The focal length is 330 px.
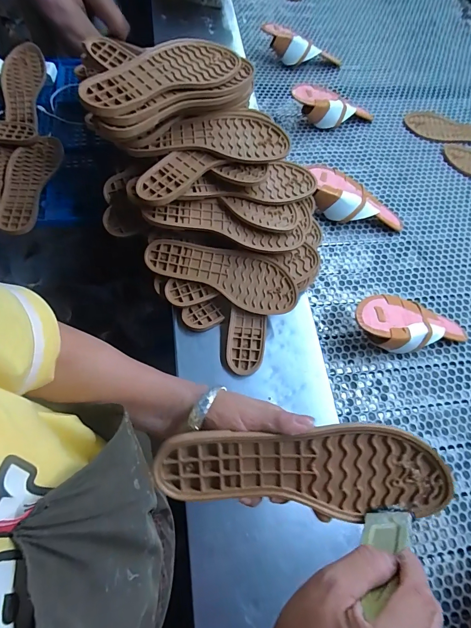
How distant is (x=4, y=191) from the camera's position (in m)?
0.590

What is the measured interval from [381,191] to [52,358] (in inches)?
28.21

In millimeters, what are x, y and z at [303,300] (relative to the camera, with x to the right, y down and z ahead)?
(122, -25, 591)

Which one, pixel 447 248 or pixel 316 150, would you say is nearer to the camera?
pixel 447 248

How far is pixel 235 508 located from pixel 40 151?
726 mm

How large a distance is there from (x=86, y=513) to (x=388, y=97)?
106.8cm

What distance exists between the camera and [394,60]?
3.038 feet

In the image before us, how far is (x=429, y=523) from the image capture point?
0.472 metres

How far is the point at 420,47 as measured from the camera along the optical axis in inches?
37.70

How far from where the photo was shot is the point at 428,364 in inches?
22.52

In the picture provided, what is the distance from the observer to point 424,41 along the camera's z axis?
969 millimetres

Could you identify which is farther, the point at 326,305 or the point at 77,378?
the point at 326,305

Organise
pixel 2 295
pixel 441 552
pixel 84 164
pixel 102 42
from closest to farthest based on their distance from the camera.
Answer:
pixel 2 295 < pixel 441 552 < pixel 102 42 < pixel 84 164

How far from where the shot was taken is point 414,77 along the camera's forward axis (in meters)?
0.899

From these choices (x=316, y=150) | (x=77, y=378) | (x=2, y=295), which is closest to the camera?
(x=2, y=295)

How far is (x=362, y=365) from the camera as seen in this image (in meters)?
0.565

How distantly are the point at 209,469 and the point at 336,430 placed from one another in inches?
4.51

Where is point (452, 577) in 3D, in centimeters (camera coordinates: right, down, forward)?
(29.2, 35.4, 44.6)

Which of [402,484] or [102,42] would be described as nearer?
[402,484]

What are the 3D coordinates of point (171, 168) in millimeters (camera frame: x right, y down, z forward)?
(-95, -215, 490)

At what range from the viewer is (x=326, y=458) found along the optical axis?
0.921ft

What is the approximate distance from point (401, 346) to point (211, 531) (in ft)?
1.275

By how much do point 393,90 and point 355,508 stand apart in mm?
1004
